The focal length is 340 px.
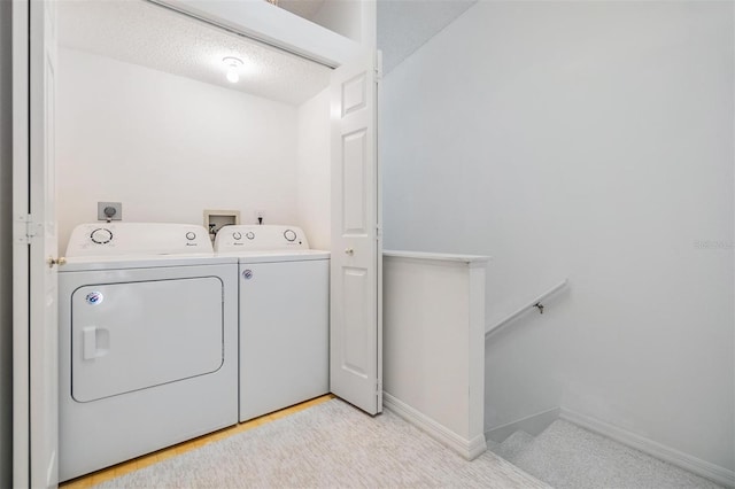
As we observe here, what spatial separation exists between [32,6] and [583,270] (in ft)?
9.41

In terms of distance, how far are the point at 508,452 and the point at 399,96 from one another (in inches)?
131

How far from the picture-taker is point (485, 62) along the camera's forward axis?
275 centimetres

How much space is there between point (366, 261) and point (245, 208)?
1349 millimetres

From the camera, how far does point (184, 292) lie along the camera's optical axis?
1.73 metres

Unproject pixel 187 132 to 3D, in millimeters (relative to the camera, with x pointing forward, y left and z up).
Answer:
(2527, 1352, 842)

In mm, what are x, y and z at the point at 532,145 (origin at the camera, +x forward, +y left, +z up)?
(2451, -1202, 725)

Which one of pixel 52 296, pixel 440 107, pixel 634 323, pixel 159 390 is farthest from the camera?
pixel 440 107

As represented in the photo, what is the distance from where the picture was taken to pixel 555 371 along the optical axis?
234 cm

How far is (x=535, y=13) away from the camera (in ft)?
7.89

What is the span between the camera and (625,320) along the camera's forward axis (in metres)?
2.02

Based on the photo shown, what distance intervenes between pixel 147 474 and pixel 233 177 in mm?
2001

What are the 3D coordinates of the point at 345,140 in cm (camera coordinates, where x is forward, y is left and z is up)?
(213, 14, 66)

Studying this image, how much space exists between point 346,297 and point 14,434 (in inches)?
58.4

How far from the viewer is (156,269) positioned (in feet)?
5.45

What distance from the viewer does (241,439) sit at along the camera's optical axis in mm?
1765

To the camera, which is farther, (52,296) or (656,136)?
(656,136)

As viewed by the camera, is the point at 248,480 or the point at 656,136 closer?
the point at 248,480

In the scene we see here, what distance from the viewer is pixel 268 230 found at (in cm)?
264

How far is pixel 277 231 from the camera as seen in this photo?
2.67m

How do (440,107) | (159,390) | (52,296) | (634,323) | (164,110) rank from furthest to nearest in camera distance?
1. (440,107)
2. (164,110)
3. (634,323)
4. (159,390)
5. (52,296)

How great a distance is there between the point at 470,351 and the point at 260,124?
7.95ft
